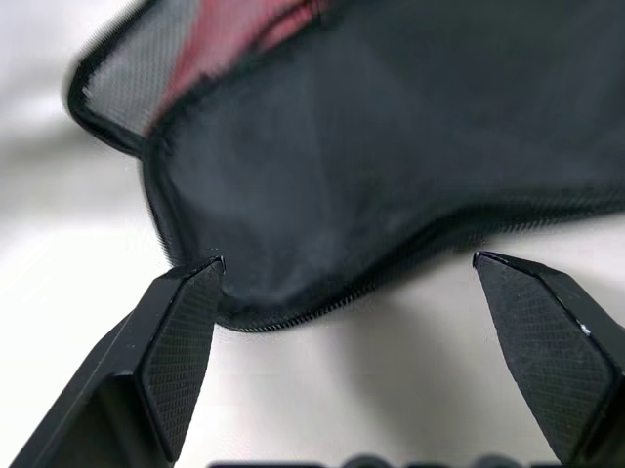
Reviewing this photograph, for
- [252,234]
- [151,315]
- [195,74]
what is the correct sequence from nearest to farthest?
[151,315]
[252,234]
[195,74]

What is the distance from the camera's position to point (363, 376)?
117 millimetres

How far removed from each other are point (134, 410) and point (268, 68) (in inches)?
6.37

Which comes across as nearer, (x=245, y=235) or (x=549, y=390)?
(x=549, y=390)

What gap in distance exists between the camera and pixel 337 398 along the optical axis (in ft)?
0.383

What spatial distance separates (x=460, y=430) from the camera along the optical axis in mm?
100

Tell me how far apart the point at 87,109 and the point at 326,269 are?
7.11 inches

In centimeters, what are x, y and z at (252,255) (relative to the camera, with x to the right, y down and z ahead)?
(-2.0, 0.8, 14.0)

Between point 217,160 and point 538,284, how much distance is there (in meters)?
0.127

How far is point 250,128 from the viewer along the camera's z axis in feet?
0.535

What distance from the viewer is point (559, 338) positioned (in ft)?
0.229

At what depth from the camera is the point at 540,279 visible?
77mm

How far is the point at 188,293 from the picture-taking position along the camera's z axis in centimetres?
7.8

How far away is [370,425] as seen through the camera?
111 millimetres

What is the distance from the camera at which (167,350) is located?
6.7cm

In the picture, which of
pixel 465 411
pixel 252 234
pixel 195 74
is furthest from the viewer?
pixel 195 74

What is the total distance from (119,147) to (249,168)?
0.096 meters

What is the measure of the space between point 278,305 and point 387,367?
0.131 ft

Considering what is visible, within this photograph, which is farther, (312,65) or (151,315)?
(312,65)

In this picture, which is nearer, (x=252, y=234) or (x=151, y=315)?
(x=151, y=315)

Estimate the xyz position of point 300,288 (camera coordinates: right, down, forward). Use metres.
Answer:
(-0.002, 0.018, 0.130)

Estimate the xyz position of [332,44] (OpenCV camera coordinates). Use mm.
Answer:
(12, -89, 180)
